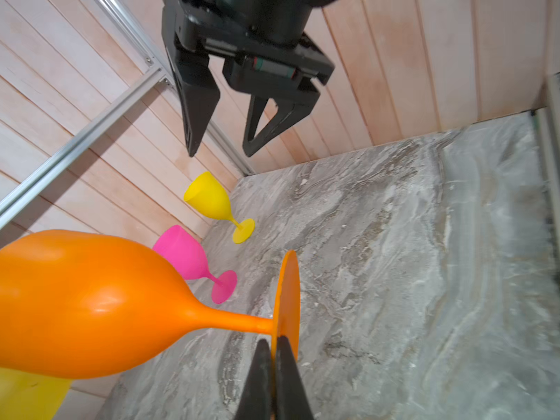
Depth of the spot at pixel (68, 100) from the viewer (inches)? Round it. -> 21 inches
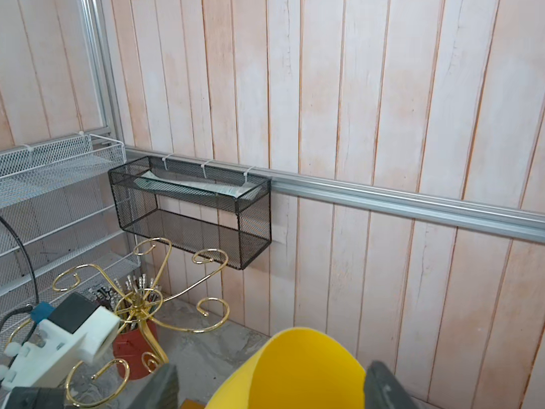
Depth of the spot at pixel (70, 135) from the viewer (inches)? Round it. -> 30 inches
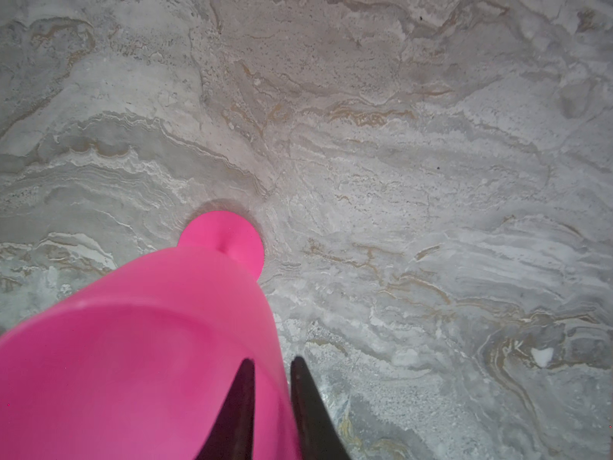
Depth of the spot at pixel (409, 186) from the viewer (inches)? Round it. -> 10 inches
